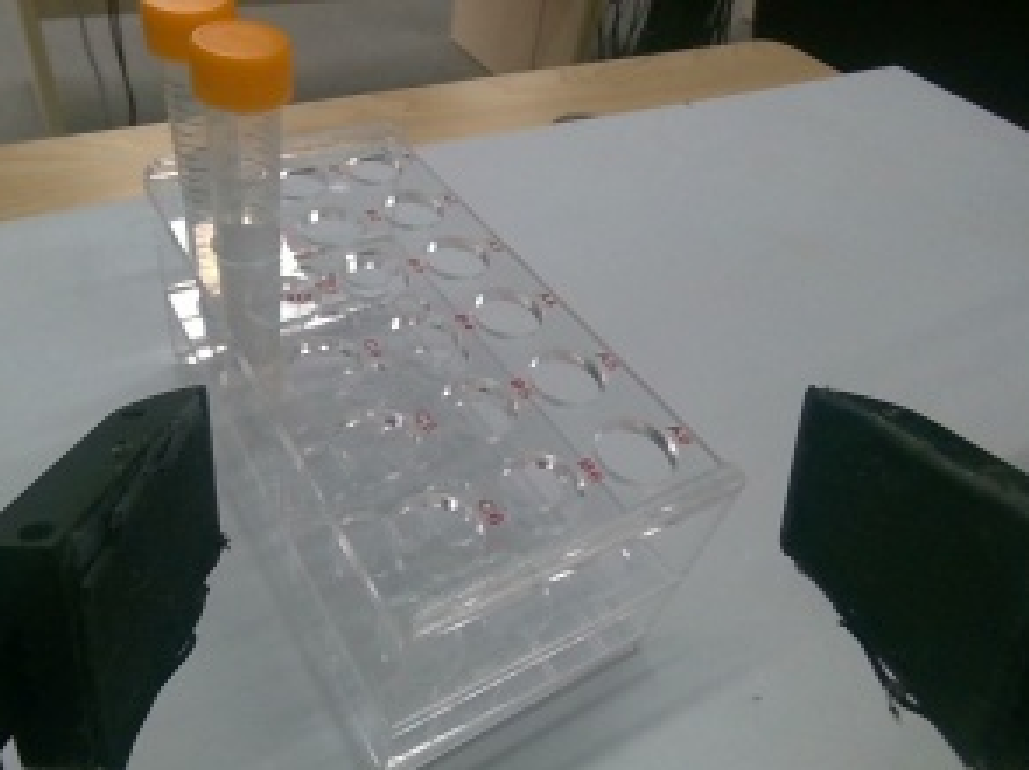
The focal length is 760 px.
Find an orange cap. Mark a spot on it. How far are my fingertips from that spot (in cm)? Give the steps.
Where the fingertips would meet: at (487, 470), depth ≈ 11.4 cm
Orange cap: at (239, 47), depth ≈ 15.2 cm
Forward = object depth - fingertip depth = 15.2 - 11.4 = 3.8 cm
Right of the fingertips ≈ -4.6 cm
Down from the fingertips ≈ -8.3 cm
Total distance = √(forward² + right² + down²) = √(3.8² + (-4.6)² + (-8.3)²) = 10.2 cm
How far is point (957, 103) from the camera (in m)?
0.490
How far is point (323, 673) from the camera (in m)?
0.191
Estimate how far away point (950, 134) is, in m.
0.455
